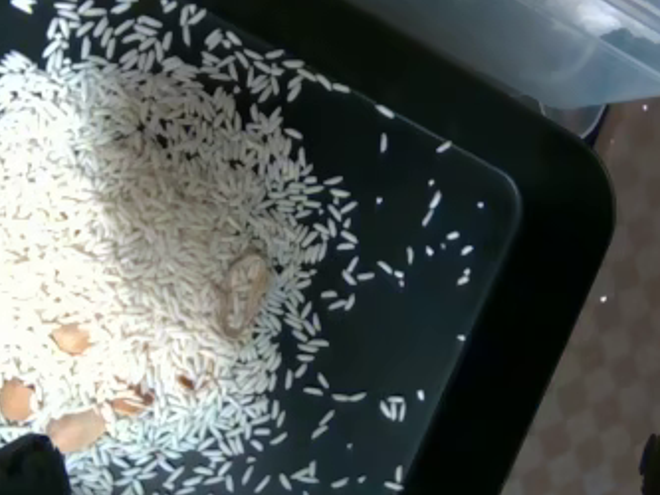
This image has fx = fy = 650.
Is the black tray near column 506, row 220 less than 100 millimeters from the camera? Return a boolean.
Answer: False
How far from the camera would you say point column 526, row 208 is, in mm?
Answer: About 234 millimeters
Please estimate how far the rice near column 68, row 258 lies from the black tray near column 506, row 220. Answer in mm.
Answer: About 150 millimeters
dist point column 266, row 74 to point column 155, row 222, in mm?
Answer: About 60 millimeters
